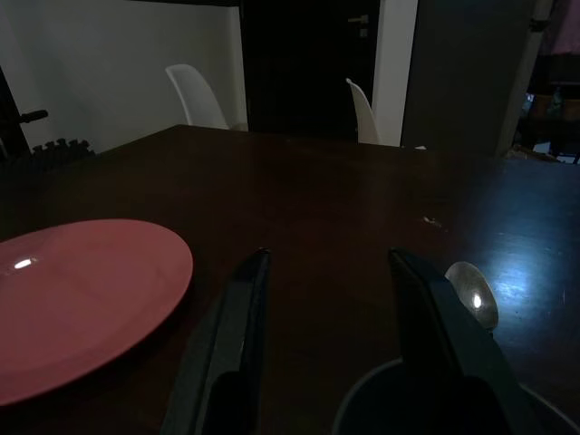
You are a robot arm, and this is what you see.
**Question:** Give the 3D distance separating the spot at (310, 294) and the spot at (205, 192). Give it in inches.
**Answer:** 9.9

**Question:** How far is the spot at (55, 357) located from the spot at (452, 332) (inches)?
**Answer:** 10.3

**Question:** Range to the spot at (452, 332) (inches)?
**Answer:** 2.9

